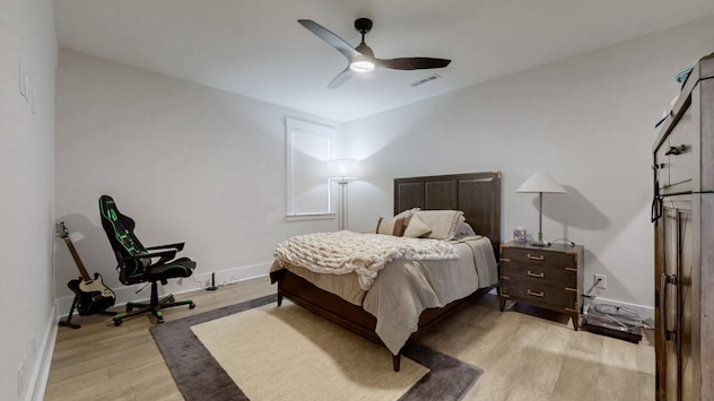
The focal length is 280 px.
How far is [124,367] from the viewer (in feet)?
6.49

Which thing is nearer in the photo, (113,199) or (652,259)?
(652,259)

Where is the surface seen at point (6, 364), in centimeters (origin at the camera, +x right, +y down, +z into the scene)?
(-140, 65, 112)

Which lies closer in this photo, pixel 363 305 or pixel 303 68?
pixel 363 305

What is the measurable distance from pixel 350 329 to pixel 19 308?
1.86 meters

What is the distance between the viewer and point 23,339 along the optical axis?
1392 millimetres

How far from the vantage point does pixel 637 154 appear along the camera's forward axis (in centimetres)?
261

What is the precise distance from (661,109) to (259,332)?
4.13 meters

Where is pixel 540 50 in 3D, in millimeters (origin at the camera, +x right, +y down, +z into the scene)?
(1875, -1536, 2853)

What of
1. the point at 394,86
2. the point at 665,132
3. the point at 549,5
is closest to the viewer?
the point at 665,132

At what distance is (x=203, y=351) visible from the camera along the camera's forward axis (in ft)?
7.02

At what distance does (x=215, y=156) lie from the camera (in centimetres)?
388

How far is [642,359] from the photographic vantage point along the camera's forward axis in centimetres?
203

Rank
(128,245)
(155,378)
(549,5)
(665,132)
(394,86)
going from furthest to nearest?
1. (394,86)
2. (128,245)
3. (549,5)
4. (155,378)
5. (665,132)

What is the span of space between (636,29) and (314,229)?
4.65 metres

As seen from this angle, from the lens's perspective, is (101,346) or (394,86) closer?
(101,346)

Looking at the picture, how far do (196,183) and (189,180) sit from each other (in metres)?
0.09

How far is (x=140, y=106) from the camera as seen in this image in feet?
10.8

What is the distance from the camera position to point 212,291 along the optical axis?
358 centimetres

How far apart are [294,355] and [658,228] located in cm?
236

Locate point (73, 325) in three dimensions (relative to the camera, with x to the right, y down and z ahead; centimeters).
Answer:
(-256, 113, 254)

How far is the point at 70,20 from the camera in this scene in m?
2.42

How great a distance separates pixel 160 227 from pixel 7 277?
2462mm
